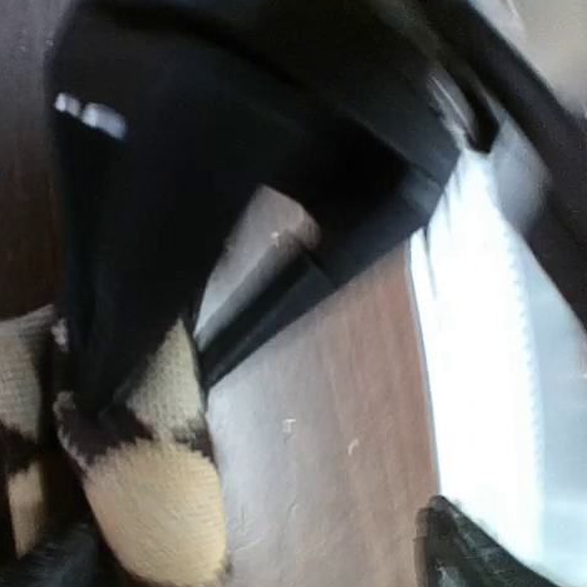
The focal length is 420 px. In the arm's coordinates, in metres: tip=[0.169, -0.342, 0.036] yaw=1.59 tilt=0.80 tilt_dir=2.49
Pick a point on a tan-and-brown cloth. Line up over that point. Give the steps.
Tan-and-brown cloth: at (143, 457)
Where the gripper would land: (212, 490)
Offset right in the picture ≈ -0.032 m
Offset up in the picture ≈ 0.020 m
Picture right, in the arm's axes = (cos(yaw), sin(yaw)) = (cos(1.59), sin(1.59)) = (-0.019, 1.000)
Picture up, in the arm's axes = (-sin(yaw), cos(yaw)) = (-1.000, -0.019)
Move = offset right × picture right + offset up × picture up = -0.032 × (-0.019, 1.000) + 0.020 × (-1.000, -0.019) = (-0.019, -0.032) m
New position = tip + move = (0.169, -0.342) + (-0.019, -0.032) = (0.150, -0.374) m
Distance to move = √((-0.019)² + (-0.032)²) = 0.037 m
Lined up already (within 0.02 m)? 0.037 ≥ 0.02, so no
